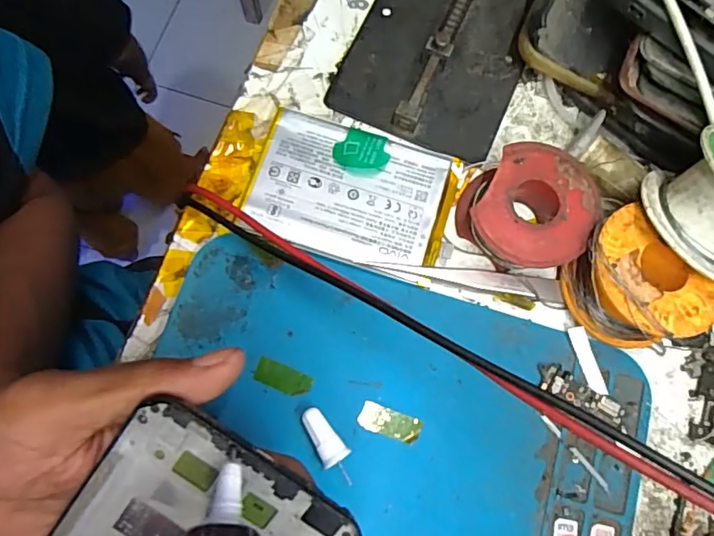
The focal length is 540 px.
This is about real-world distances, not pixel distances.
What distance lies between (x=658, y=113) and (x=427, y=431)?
0.157m

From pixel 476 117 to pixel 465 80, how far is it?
2.1 cm

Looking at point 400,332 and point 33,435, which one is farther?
point 400,332

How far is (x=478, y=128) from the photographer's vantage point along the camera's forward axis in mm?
247

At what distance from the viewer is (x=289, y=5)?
0.868ft

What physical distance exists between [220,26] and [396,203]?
141.6 cm

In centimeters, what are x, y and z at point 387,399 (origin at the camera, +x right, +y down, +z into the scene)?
(1.2, 5.3, 21.7)

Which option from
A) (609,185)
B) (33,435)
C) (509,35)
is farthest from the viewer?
(509,35)

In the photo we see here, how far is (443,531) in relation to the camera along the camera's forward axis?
0.206m

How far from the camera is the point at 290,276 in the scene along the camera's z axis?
22.6 centimetres

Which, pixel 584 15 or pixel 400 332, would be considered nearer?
pixel 400 332

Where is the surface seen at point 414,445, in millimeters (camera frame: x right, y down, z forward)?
(23, 70, 212)

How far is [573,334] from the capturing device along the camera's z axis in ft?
0.732

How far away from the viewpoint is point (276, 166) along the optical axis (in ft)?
0.769

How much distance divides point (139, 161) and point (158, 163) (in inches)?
1.13

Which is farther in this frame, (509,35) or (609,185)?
(509,35)

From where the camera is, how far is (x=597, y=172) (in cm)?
22.6

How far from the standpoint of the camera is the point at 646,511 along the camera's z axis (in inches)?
8.36

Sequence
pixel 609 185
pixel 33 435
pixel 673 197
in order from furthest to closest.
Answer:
pixel 609 185, pixel 673 197, pixel 33 435

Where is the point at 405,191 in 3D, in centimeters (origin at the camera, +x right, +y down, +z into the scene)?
(2.1, -3.3, 23.5)

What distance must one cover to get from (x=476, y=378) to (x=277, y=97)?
6.08 inches

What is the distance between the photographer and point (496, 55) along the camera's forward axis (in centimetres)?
26.0

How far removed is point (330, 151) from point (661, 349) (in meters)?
0.165
